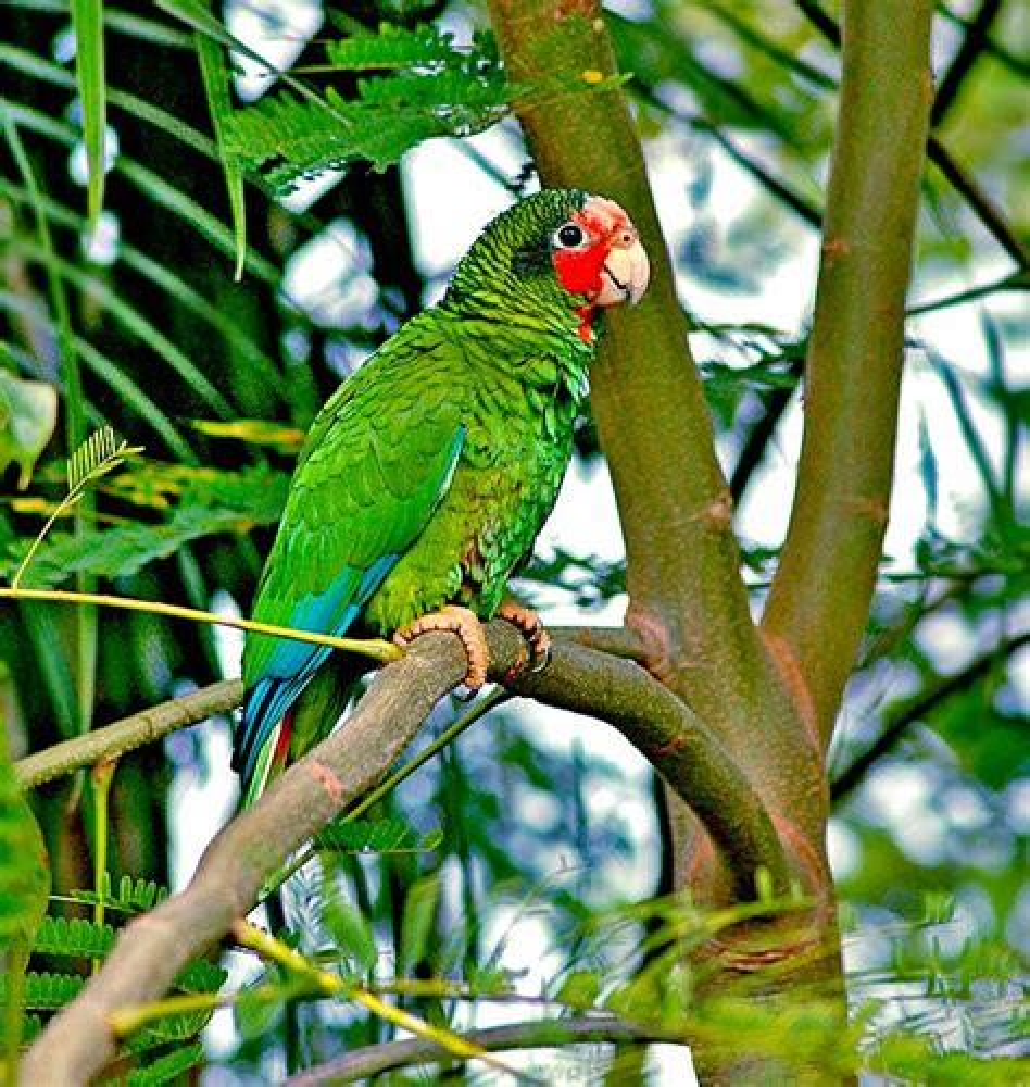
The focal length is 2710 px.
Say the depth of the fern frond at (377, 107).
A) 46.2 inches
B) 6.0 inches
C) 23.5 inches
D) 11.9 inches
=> A
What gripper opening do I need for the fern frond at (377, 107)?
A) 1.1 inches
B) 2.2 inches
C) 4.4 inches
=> B
